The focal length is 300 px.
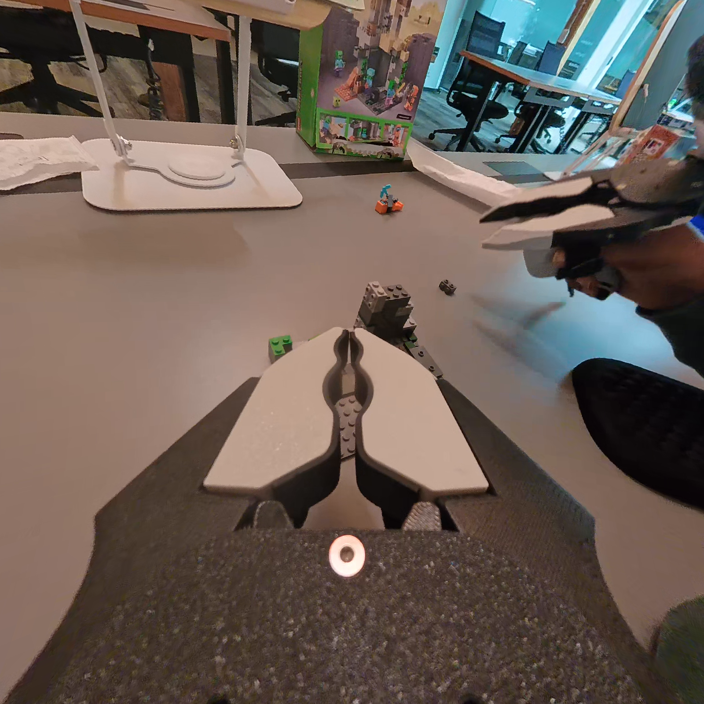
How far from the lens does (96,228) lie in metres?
0.269

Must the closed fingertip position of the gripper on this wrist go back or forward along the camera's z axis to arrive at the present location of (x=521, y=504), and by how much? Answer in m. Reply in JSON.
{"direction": "back", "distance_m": 0.082}

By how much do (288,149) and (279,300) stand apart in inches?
14.45

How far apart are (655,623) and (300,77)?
72.4 centimetres

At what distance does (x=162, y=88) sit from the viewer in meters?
1.846

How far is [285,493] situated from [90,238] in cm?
31.9

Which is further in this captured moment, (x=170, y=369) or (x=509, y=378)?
(x=509, y=378)

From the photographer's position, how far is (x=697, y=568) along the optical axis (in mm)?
198

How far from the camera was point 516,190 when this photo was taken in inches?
19.11

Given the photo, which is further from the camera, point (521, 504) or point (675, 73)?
point (675, 73)

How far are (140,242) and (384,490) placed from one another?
315 mm

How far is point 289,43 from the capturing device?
1956 mm

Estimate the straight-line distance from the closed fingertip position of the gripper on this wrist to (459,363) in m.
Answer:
0.162

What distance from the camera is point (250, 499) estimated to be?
0.201 ft

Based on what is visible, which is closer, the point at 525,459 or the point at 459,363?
the point at 525,459

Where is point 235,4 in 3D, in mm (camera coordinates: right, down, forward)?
(-106, -319, 271)

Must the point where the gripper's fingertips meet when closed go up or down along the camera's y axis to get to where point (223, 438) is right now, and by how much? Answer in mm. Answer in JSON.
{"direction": "down", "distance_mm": 31}

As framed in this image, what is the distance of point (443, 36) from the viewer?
4.721 metres

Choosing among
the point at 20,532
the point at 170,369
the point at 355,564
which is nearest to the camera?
the point at 355,564

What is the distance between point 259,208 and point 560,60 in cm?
512.8

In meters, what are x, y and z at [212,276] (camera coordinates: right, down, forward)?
(-0.126, -0.068, 0.267)

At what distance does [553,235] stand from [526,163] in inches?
39.44

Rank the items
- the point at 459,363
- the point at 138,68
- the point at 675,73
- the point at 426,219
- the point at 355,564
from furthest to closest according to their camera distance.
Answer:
the point at 138,68, the point at 675,73, the point at 426,219, the point at 459,363, the point at 355,564

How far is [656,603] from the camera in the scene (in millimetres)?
179

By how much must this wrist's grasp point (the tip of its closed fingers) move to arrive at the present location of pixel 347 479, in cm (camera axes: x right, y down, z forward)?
(-0.1, 8.8, 4.0)

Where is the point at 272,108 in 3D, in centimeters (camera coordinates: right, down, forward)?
(-74.3, -226.7, 275.2)

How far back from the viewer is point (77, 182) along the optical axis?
30.5 centimetres
